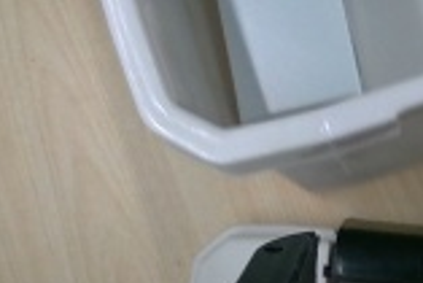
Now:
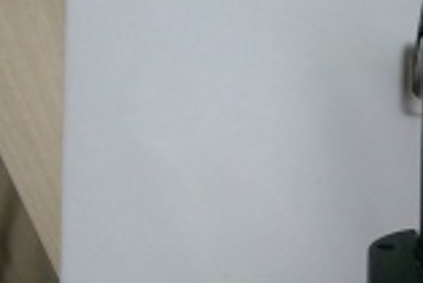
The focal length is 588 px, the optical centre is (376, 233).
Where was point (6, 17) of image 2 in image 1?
[12, 212]
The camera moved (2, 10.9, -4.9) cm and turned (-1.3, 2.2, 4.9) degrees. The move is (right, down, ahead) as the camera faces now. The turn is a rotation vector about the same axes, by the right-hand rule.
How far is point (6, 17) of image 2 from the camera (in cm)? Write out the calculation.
Same point in image 1: (12, 212)
Lens distortion: small
Corrected for the turn = (12, 212) rotated by (1.3, -2.2, -4.9) degrees = (-21, 231)
Disparity in y = 231 - 17 = 214 px
Pixels from centre = 231 - 233 = -2 px
Depth = (focal length * move down - pixels from centre * move ahead) / disparity = (588 * 10.9 - (-2) * (-4.9)) / 214 = (6409.2 - 9.8) / 214 = 6399.4 / 214 = 29.9 cm
